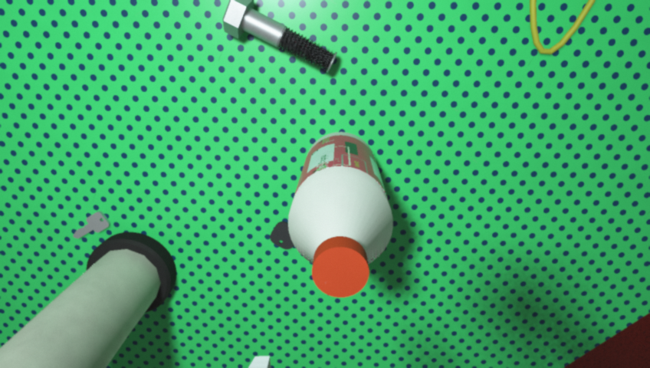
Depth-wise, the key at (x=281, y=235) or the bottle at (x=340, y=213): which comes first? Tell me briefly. That would be the bottle.
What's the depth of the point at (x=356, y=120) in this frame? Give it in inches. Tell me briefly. It's roughly 15.5in from the lens.
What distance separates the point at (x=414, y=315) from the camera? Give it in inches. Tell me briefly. About 18.1in.
